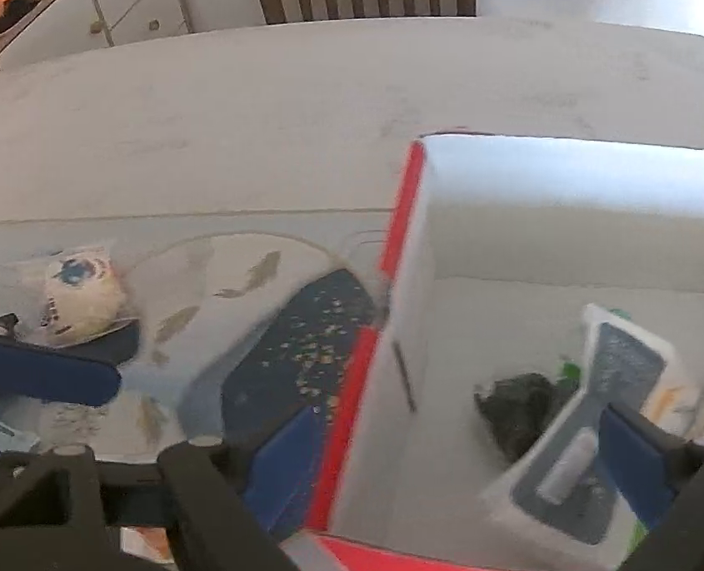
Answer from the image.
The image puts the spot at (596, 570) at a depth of 9.4 inches.
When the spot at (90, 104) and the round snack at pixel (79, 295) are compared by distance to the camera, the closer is the round snack at pixel (79, 295).
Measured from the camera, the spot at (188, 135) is 22.1 inches away.
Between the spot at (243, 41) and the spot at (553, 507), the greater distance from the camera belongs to the spot at (243, 41).
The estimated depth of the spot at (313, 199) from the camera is 18.5 inches.
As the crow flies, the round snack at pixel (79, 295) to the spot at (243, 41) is 15.5 inches.
